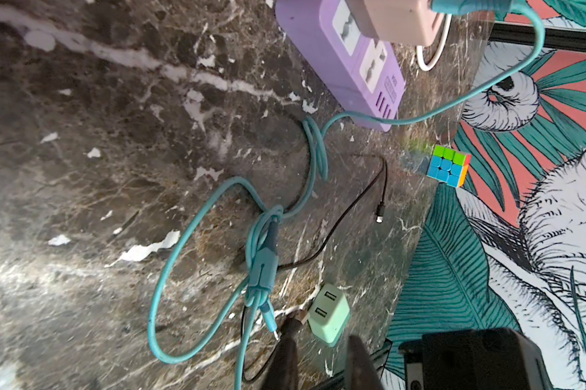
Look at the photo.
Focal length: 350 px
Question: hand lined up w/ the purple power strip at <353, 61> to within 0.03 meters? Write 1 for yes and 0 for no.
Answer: 0

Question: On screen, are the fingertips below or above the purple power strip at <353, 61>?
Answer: Below.

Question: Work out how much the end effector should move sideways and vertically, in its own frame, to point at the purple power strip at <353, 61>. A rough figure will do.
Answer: Right: 2 centimeters, up: 4 centimeters.

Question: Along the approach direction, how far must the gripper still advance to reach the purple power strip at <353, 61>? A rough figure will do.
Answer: About 17 centimeters.

